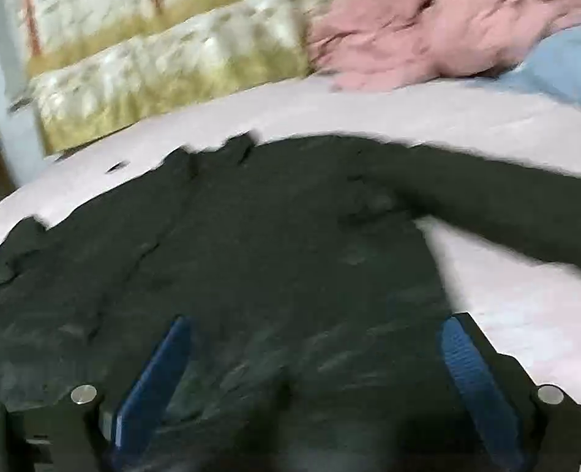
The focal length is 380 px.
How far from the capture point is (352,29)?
0.951 meters

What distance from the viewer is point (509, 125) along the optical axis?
0.471 m

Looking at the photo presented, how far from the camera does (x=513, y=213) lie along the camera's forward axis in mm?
252

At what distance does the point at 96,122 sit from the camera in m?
1.271

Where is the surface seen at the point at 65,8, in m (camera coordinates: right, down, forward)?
(-0.859, -0.820, 1.026)

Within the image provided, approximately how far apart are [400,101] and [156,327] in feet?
2.121

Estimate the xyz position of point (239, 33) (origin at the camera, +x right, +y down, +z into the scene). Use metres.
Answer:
(-0.182, -0.680, 1.143)

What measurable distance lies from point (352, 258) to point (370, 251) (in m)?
0.015

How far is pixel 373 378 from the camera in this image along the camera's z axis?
182 mm

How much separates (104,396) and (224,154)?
51.7cm

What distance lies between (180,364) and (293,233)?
24.7cm

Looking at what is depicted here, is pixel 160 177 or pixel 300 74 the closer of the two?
pixel 160 177

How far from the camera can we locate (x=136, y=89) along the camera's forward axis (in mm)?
1266

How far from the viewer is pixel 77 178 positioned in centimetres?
88.4

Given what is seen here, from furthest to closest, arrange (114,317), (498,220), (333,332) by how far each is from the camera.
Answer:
1. (114,317)
2. (498,220)
3. (333,332)

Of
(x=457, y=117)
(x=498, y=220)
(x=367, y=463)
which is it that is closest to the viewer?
(x=367, y=463)

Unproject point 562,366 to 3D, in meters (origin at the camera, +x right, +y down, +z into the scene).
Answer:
(0.147, 0.075, 0.159)

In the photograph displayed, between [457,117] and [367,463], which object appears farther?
[457,117]

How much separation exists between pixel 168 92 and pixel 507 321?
1364mm

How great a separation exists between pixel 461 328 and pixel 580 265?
0.184 meters

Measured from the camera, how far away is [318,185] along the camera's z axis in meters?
0.401

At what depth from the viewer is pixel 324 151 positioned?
0.470 m

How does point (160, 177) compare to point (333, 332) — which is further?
point (160, 177)
